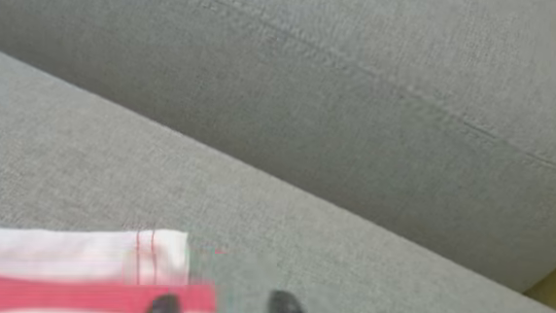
Q: How far off is the point at (156, 211) from whoever took this picture?
A. 17cm B. 37cm
A: A.
Q: What is the distance between the camera and the point at (119, 37)?
A. 50cm B. 34cm
A: B.
Q: Who's closer to the camera, the point at (515, 202) or the point at (87, 138)?
A. the point at (87, 138) B. the point at (515, 202)
A: A.
